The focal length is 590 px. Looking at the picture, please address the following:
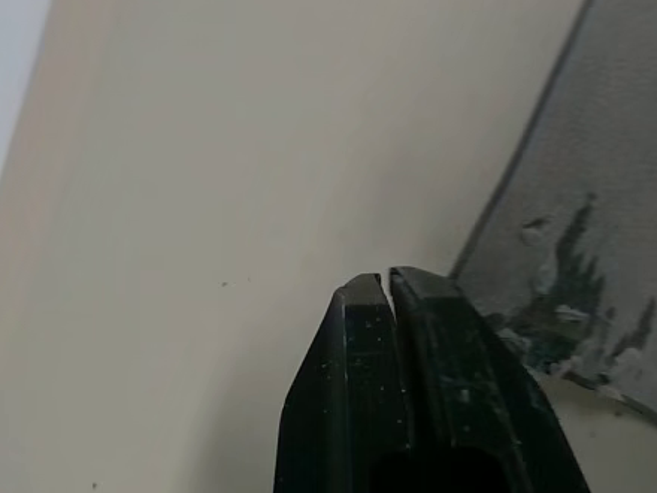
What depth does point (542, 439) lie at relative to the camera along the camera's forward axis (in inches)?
2.44

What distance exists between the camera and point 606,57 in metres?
0.106

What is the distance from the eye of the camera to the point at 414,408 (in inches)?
2.70

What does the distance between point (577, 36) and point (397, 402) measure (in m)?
0.083

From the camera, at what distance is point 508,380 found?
67mm

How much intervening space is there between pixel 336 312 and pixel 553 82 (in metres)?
0.066

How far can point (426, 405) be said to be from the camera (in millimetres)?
66

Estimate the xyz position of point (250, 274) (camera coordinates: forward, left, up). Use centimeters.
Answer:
(17.6, 2.3, -0.8)

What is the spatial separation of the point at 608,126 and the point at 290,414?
0.253 feet

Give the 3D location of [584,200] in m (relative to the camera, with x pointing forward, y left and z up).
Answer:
(0.105, -0.046, 0.008)

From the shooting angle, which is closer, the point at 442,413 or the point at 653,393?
the point at 442,413

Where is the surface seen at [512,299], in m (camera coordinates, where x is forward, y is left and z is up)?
(0.109, -0.034, -0.010)

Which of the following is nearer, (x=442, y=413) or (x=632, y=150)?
(x=442, y=413)

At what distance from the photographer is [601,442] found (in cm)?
9.9

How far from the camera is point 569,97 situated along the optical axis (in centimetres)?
10.9

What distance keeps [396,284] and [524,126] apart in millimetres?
46

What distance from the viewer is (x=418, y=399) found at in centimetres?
6.9

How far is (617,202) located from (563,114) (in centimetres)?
2.0

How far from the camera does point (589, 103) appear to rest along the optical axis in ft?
0.351
